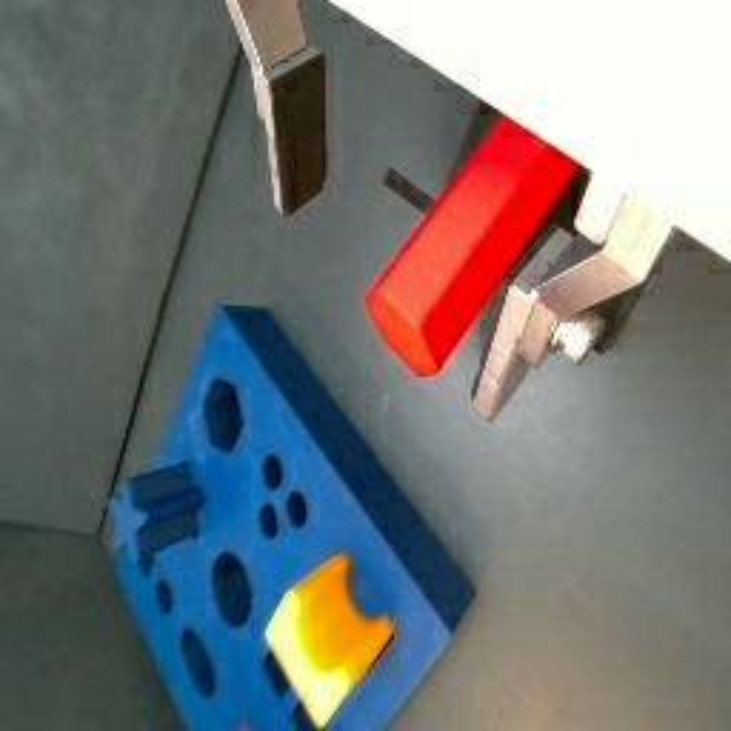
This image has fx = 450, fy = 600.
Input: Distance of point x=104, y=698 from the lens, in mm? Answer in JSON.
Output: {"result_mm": 415}
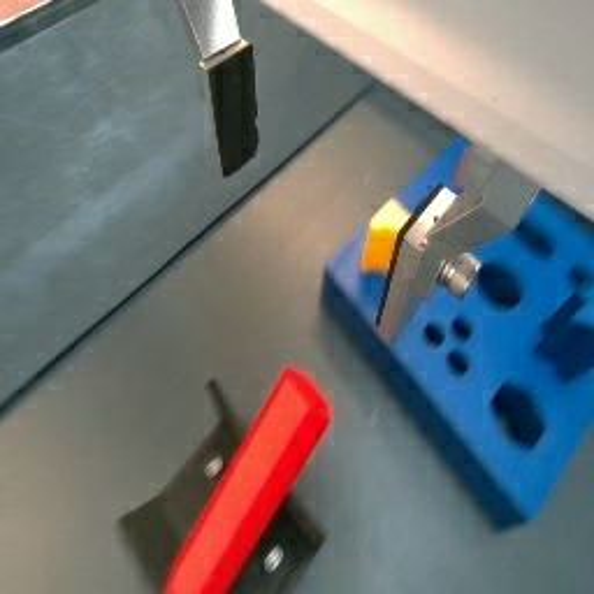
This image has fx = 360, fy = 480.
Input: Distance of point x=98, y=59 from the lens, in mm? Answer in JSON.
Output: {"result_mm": 367}
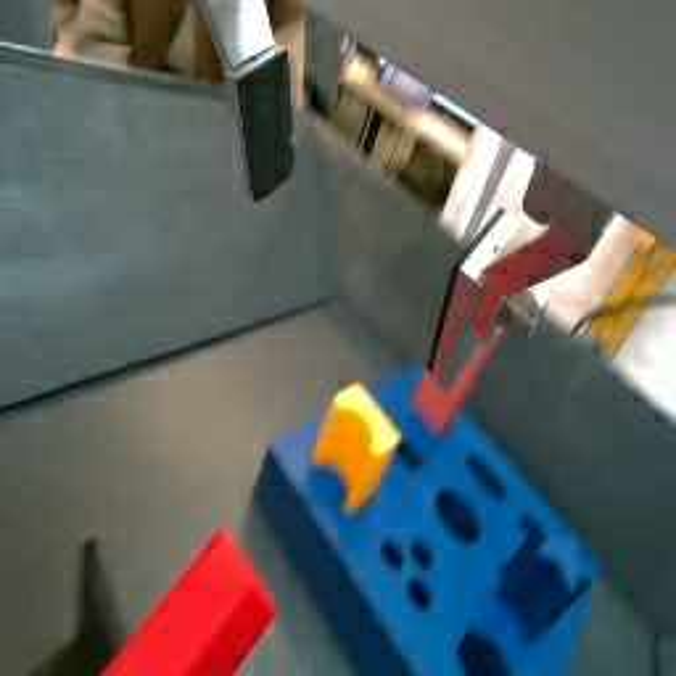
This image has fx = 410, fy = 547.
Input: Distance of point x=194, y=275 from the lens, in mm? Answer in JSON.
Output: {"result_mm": 436}
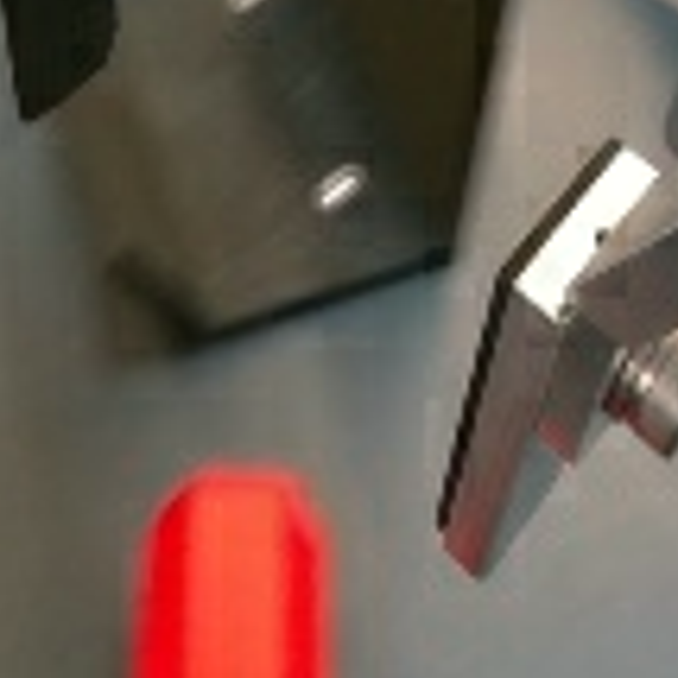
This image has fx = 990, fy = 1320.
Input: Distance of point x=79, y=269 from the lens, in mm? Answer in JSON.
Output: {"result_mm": 289}
